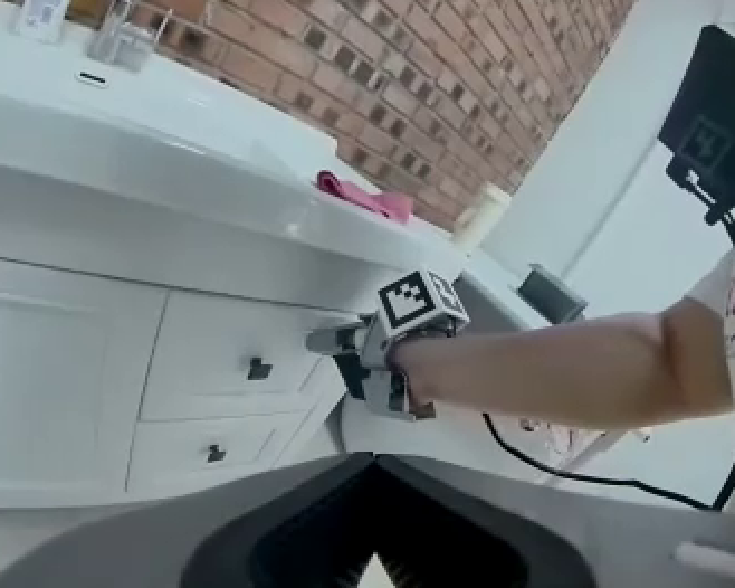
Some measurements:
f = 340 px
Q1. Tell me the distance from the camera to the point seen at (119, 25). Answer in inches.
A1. 18.6 inches

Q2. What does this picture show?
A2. A tilted view of a bathroom with a white sink and cabinet against a brick-patterned wall, a pink cloth on the counter, and a person's arm reaching out with a gripper device that has a black-and-white marker cube on it.

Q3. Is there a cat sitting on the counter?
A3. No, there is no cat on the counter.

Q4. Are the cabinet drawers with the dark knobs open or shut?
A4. They are shut.

